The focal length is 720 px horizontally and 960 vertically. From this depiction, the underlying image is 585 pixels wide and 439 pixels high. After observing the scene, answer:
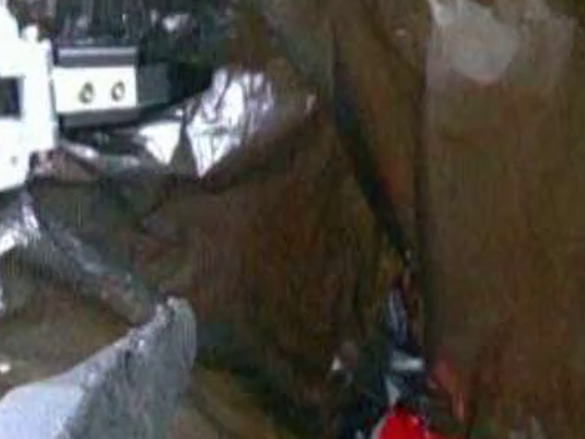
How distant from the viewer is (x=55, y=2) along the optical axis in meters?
0.245

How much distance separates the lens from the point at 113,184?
266mm

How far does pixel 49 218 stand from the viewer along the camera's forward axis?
25.4 cm

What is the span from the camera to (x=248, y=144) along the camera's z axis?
283 mm

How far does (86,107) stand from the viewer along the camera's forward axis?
25.0 cm

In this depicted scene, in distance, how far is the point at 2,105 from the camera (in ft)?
0.779
